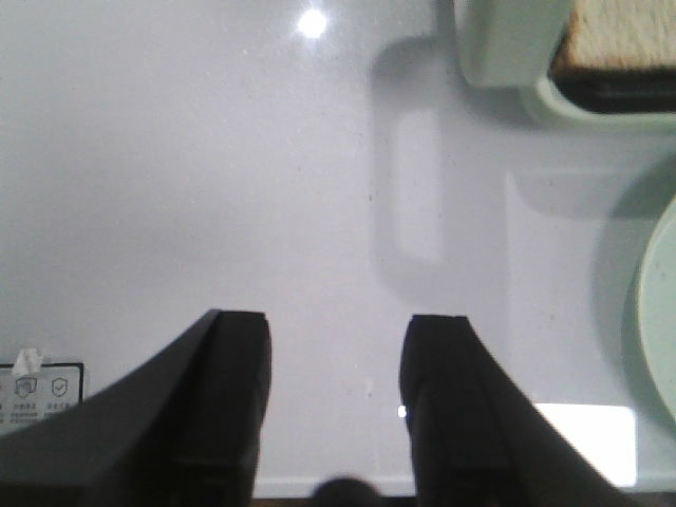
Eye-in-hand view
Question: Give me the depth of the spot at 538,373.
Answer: Approx. 30.3 cm.

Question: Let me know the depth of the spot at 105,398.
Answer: Approx. 7.9 cm.

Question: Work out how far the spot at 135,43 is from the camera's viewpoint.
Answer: Approx. 34.0 cm.

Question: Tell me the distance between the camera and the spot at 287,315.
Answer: Approx. 31.1 cm.

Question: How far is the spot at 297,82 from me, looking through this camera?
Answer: Approx. 33.3 cm.

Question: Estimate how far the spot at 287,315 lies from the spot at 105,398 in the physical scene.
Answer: Approx. 23.4 cm.

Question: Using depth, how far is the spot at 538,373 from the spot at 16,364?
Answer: Approx. 30.8 cm.

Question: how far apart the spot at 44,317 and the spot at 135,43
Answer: Approx. 18.1 cm.

